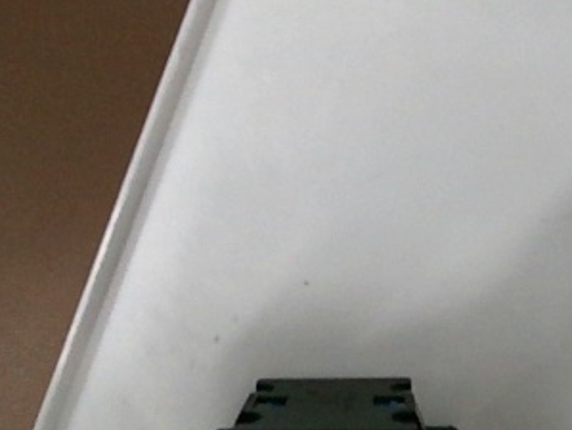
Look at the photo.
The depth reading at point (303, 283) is 167 mm.
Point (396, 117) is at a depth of 157 mm.
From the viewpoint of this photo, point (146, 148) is 169 mm away.
